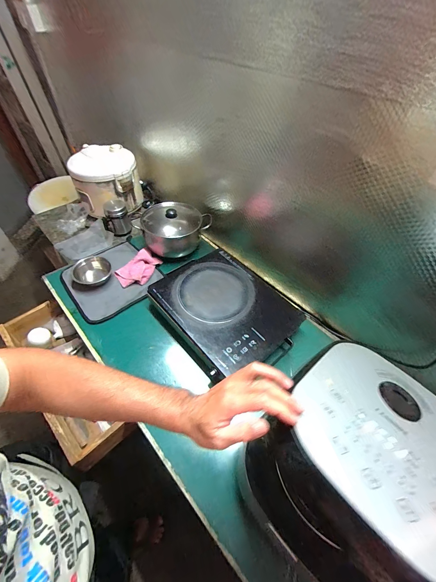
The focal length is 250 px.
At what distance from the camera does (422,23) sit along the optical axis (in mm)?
370

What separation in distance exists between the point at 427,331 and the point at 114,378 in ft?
2.296

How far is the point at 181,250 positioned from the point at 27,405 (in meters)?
0.697

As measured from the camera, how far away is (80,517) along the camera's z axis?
1.200 feet

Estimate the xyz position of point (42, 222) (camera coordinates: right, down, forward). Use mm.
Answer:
(-758, -294, 1097)

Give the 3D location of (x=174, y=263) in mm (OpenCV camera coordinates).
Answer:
(-168, -107, 970)

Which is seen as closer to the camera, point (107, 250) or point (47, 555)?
point (47, 555)

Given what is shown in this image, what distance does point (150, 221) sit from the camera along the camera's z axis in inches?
39.88

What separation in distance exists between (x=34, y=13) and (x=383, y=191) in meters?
1.475

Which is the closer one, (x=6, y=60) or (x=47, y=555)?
(x=47, y=555)

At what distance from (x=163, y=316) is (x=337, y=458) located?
582mm

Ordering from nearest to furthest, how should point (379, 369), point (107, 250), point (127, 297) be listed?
point (379, 369)
point (127, 297)
point (107, 250)

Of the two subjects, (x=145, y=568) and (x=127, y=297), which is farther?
(x=145, y=568)

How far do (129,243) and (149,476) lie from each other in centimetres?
109.7

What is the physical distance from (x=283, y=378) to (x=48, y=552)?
1.045ft

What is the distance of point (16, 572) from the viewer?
0.767 feet

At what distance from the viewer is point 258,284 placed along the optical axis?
32.73 inches

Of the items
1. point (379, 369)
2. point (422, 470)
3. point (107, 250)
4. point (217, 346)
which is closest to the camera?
point (422, 470)

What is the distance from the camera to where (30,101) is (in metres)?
1.706

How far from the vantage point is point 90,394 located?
33.9cm

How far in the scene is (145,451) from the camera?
4.138 ft

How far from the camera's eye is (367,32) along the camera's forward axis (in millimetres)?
419

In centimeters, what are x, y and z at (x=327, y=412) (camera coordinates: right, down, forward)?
(14.5, 16.1, 33.5)
